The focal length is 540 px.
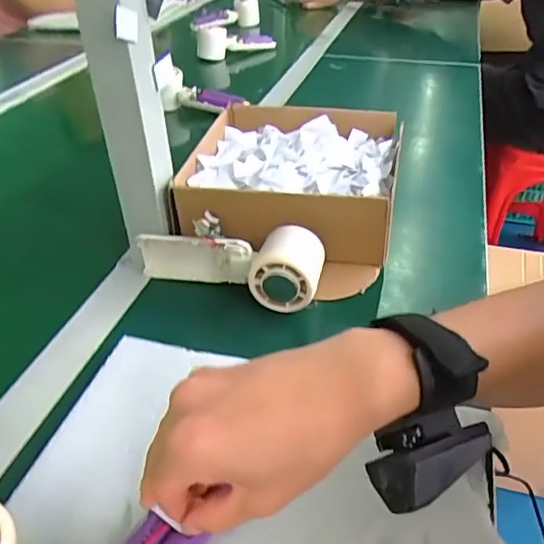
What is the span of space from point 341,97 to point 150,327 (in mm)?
797

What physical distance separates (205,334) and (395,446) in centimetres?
19.2

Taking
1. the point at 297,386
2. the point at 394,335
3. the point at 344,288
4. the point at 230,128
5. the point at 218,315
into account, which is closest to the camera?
the point at 297,386

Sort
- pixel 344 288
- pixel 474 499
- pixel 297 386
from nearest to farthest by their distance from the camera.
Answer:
pixel 297 386, pixel 474 499, pixel 344 288

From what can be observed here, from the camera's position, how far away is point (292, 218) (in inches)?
18.79

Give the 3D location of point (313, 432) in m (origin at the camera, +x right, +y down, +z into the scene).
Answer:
(0.018, 0.072, 0.238)

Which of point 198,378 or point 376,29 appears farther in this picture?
point 376,29

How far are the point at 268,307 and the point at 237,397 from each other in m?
0.215

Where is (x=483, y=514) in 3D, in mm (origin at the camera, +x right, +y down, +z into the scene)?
(120, 138, 302)

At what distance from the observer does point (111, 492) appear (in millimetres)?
318

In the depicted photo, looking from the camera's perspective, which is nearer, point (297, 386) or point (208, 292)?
point (297, 386)

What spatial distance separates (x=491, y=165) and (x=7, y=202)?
1148 mm

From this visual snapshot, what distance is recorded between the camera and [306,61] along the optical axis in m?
1.151

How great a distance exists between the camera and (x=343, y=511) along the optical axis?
303 millimetres

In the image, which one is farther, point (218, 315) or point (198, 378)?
point (218, 315)

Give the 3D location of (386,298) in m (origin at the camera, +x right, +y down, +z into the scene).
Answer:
(0.101, 0.024, 0.473)

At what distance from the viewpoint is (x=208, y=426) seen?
23.3 cm

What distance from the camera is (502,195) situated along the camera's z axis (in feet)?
4.716

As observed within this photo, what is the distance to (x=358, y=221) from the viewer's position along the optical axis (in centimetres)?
46.9

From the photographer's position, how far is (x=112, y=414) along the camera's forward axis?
14.27 inches

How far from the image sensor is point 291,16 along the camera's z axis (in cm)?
160.4

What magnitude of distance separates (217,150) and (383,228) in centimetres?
22.6

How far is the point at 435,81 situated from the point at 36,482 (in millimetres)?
961
